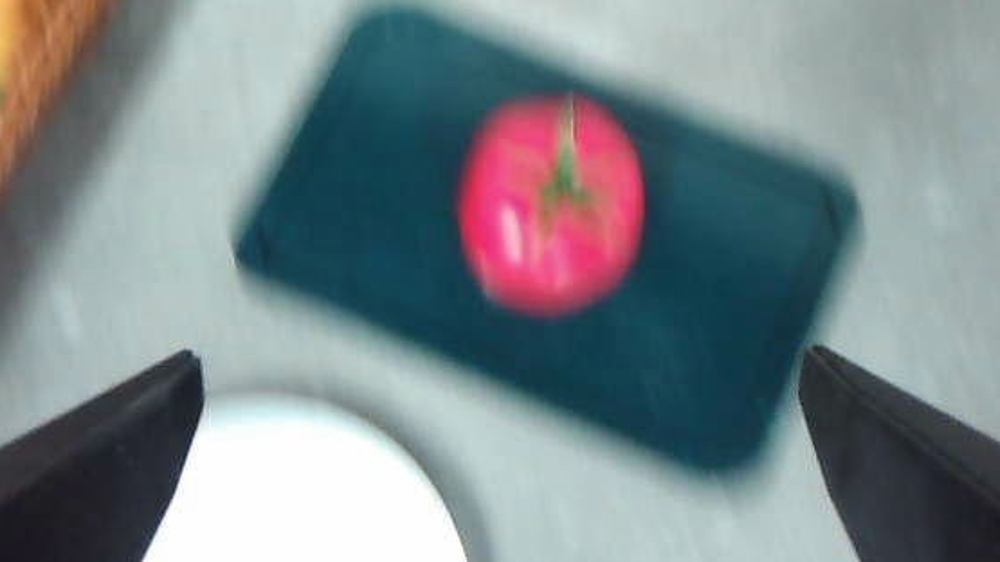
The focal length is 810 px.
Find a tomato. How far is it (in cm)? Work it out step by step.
Location: (552, 199)
Edges: (458, 206), (644, 206)
Size in pixels = 644 - 458 = 186 px
Physical size ~ 7.7 cm
Distance from the camera = focal length * physical size / size in pixels = 810 * 7.7 / 186 = 33.5 cm
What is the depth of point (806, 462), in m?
0.37
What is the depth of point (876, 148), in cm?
39.5
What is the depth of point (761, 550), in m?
0.36
